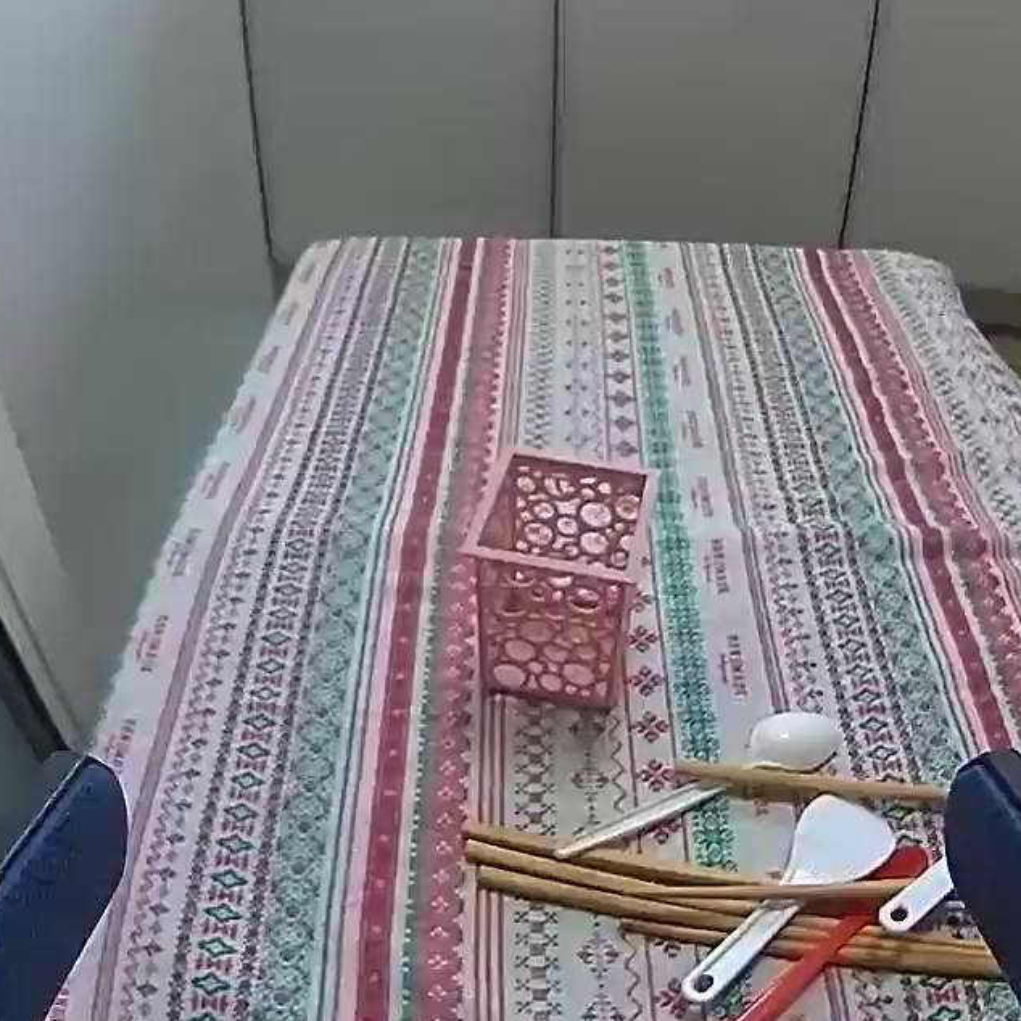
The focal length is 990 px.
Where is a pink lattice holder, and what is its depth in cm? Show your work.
Location: (558, 624)
Edges: (531, 699), (569, 456)
Apparent size = sqrt((569 - 531)^2 + (699 - 456)^2) = 246 px
Physical size ≈ 12.2 cm
Depth = focal length * physical size / apparent size = 990 * 12.2 / 246 = 49.1 cm
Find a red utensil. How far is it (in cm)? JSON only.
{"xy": [907, 863], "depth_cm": 41.0}
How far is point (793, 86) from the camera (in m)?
1.177
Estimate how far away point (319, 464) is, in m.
0.636
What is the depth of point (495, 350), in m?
0.746
